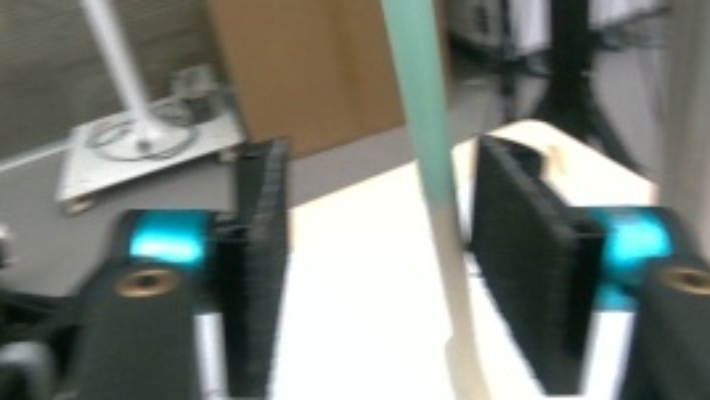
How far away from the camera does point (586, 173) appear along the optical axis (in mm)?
604

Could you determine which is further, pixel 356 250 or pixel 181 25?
pixel 181 25

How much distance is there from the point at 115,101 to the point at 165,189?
74.1 cm

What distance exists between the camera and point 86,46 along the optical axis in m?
2.337

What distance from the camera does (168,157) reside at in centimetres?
206.1

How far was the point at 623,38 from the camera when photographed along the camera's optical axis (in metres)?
2.371

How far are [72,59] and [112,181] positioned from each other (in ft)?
2.373

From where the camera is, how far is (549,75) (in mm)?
1430

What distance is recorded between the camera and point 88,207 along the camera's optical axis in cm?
200.7

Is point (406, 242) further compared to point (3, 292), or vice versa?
point (406, 242)

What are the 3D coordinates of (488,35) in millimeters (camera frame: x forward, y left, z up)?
(2208, -511, 634)

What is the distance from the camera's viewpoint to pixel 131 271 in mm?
69

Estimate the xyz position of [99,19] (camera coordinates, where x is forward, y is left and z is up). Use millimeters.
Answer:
(1880, 874, 615)

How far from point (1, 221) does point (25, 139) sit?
511mm

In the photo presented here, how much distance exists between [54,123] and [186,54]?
0.654 m

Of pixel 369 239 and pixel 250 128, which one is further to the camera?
pixel 250 128

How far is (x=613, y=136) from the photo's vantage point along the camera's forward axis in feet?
4.889
